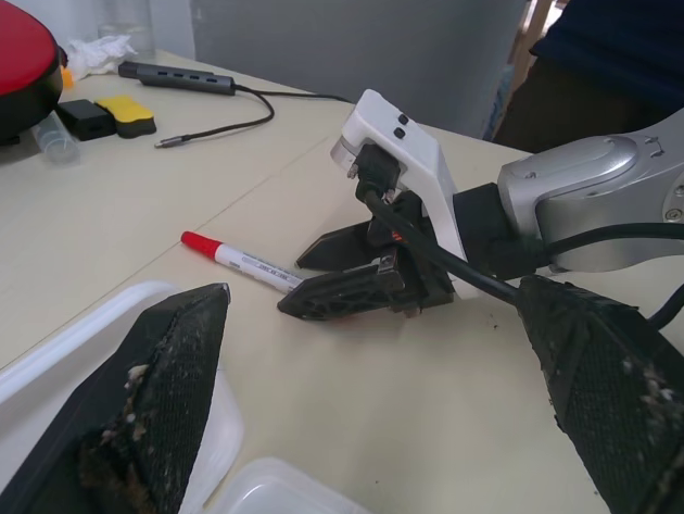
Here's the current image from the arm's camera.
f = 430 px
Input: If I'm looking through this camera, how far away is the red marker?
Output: roughly 11 inches
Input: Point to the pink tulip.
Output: No pink tulip in view, so I can't say.
